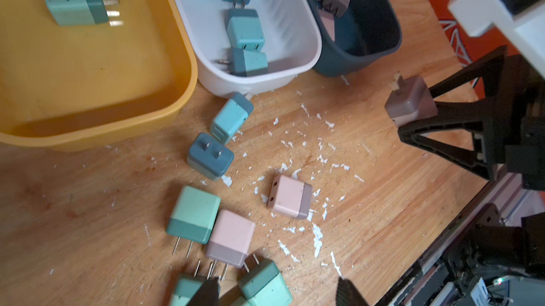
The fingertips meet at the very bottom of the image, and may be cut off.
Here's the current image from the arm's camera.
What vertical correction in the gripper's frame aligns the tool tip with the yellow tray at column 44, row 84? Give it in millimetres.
The up/down move of the end effector in its own frame that lines it up with the yellow tray at column 44, row 84 is 49 mm up.

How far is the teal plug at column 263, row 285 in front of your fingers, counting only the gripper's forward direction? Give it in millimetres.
The approach depth from the fingertips to the teal plug at column 263, row 285 is about 92 mm.

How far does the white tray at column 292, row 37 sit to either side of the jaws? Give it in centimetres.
The arm's lateral step to align the jaws with the white tray at column 292, row 37 is 2.6 cm to the right.

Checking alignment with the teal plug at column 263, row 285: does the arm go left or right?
Measured against the claw, the teal plug at column 263, row 285 lies left.

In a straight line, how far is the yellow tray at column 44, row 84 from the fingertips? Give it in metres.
The gap between the jaw tips and the yellow tray at column 44, row 84 is about 0.279 m.

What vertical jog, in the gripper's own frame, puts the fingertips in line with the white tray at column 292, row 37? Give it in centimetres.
In the gripper's own frame, the vertical correction needed to align with the white tray at column 292, row 37 is 8.6 cm up.

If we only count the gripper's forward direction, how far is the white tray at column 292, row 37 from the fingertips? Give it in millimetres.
In the pointing direction, the distance still to close between the jaws and the white tray at column 292, row 37 is 302 mm.

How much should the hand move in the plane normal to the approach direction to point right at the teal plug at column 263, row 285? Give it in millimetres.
In the gripper frame, pointing the fingers straight at the teal plug at column 263, row 285 calls for a shift of 12 mm to the left and 124 mm down.

